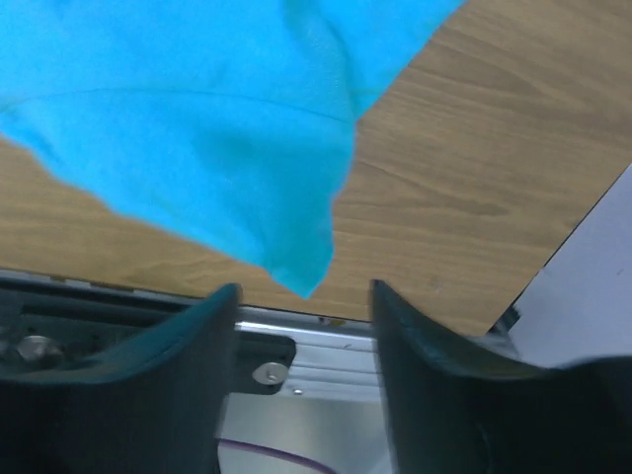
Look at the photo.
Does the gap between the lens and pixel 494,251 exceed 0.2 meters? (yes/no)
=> Yes.
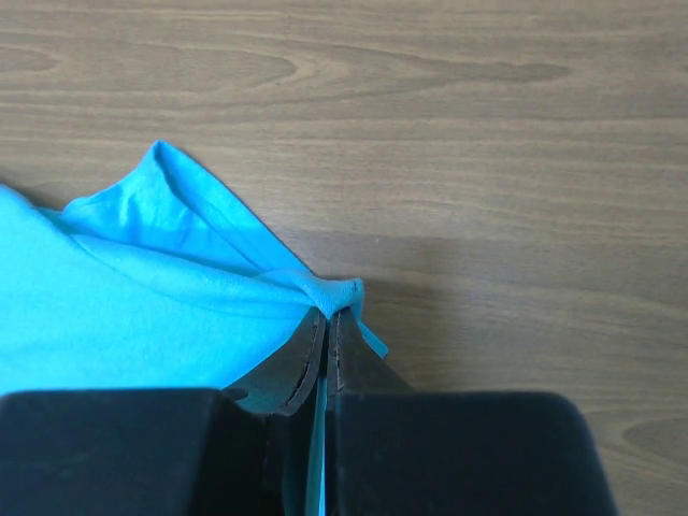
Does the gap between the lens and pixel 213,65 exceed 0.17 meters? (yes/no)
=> Yes.
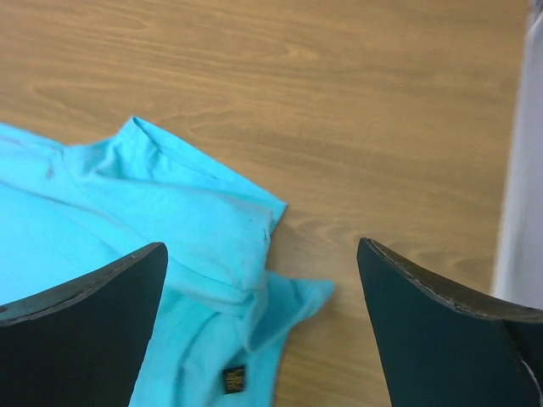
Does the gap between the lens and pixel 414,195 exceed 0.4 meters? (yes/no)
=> No.
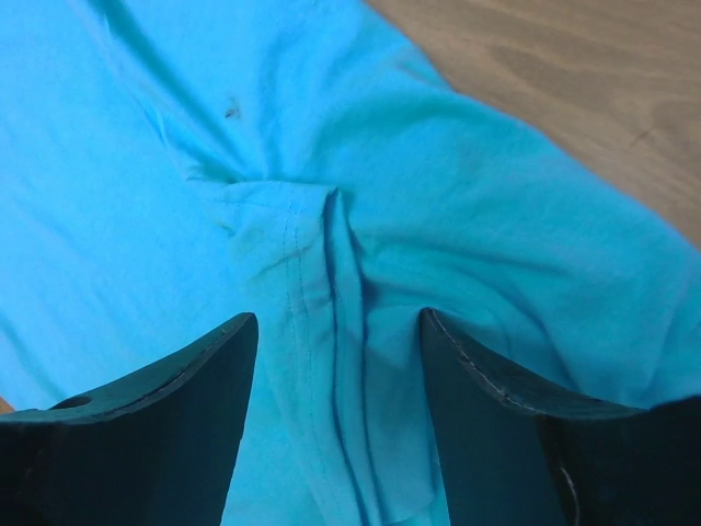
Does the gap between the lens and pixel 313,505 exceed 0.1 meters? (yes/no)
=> Yes.
